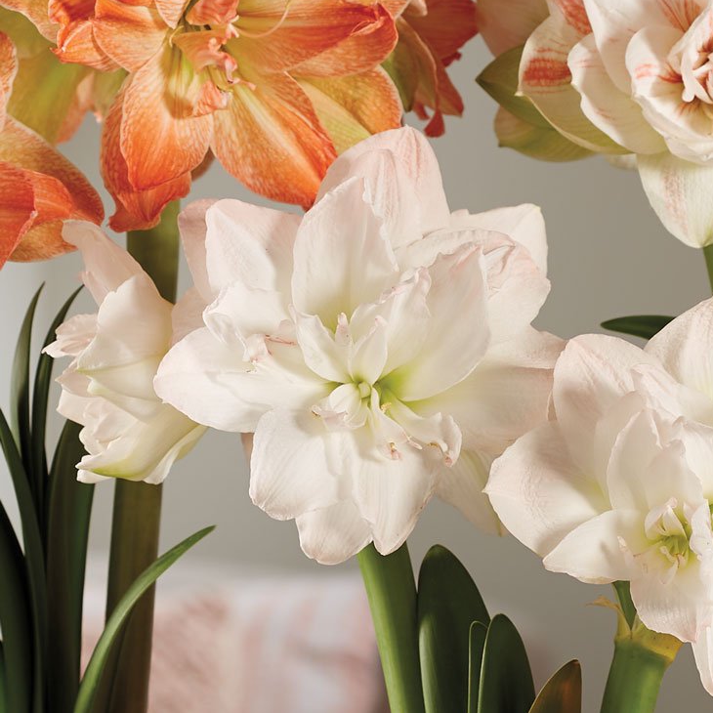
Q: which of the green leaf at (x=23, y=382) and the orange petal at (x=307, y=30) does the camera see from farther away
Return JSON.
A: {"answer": "green leaf"}
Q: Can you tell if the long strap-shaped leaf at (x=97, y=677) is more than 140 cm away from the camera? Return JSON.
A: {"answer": false}
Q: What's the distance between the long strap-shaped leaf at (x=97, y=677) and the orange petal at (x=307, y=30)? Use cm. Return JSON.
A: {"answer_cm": 32}
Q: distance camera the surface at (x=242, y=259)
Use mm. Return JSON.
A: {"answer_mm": 775}
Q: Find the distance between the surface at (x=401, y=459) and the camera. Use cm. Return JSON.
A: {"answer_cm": 76}
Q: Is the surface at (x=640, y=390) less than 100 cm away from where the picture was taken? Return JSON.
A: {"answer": true}
